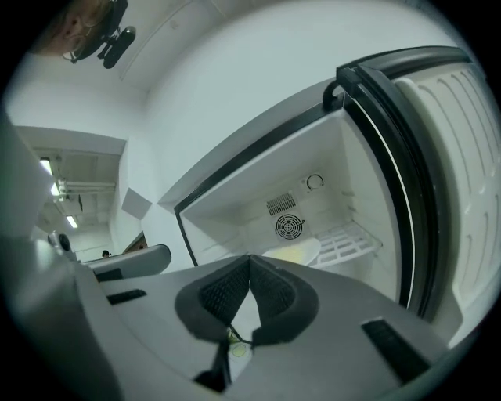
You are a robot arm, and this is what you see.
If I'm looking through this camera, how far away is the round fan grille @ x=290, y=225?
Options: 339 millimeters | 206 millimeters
339 millimeters

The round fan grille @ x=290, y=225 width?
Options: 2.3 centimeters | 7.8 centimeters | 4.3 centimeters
7.8 centimeters

